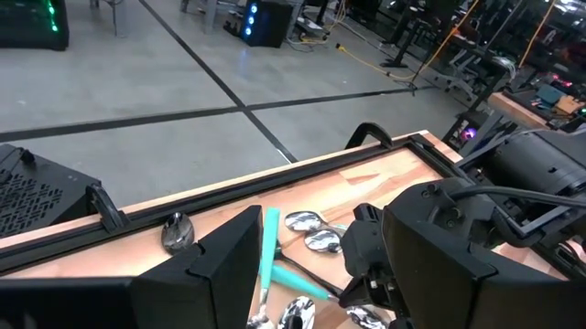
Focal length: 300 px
**Can you tell how far pixel (106, 171) is from the camera, in feet? Answer in a sentence.**
The camera is separated from pixel (106, 171) by 4.6 ft.

**how far apart pixel (534, 57) and pixel (106, 171)
Report lengths in feet. Answer in a sentence.**
Measured in 3D, the distance from pixel (534, 57) to pixel (106, 171) is 15.9 ft.

**Checking: how far is pixel (411, 283) from pixel (307, 109), in feet? Answer in a sentence.**
As the crow flies, pixel (411, 283) to pixel (307, 109) is 8.4 ft.

**Next, the distance between pixel (529, 91) and pixel (251, 101). Report lengths in feet. Answer in a sentence.**
The 3D distance between pixel (529, 91) and pixel (251, 101) comes to 6.8 ft.

**Would you say pixel (534, 57) lies more than 5.8 ft from where the camera is?**
Yep.

**From the camera's point of view, how much farther is pixel (293, 175) than pixel (411, 283), in feet? Answer in a sentence.**
The front-to-back separation from pixel (411, 283) back to pixel (293, 175) is 1.5 ft.

**What's the camera depth reading for pixel (307, 109), in feet? Answer in a sentence.**
The distance from the camera to pixel (307, 109) comes out to 8.5 ft.

